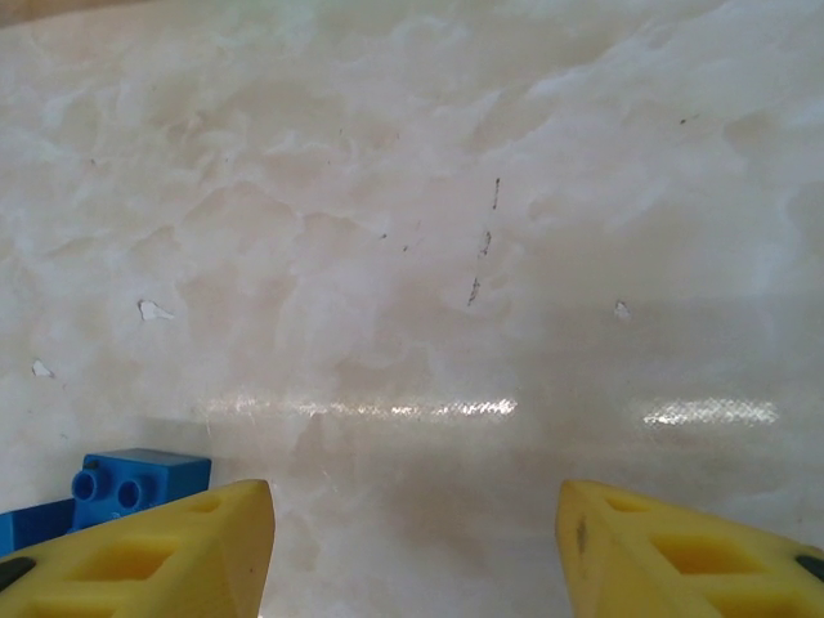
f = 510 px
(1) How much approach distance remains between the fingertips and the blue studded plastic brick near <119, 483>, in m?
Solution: 0.041 m
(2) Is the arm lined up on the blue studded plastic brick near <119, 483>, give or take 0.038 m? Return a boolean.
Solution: false
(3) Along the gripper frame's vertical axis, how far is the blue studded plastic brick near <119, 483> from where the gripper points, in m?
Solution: down: 0.035 m
